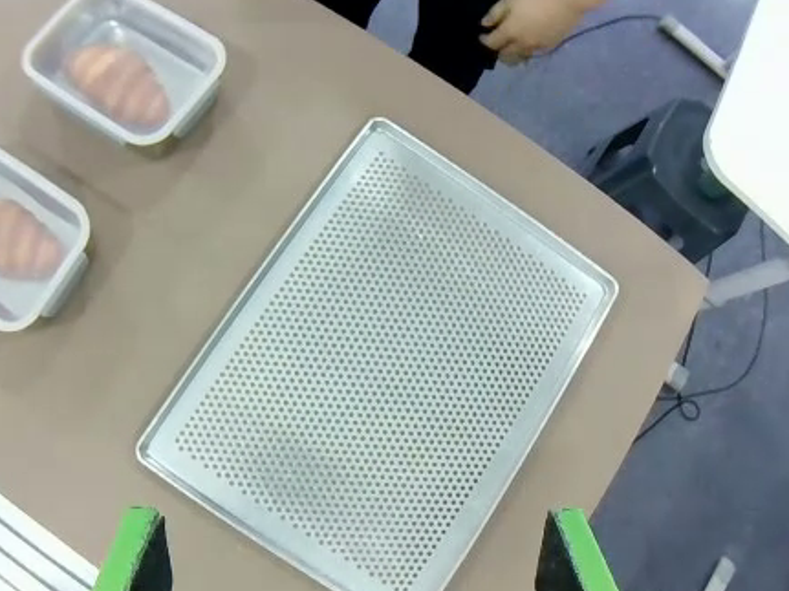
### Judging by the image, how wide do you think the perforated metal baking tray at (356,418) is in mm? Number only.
307

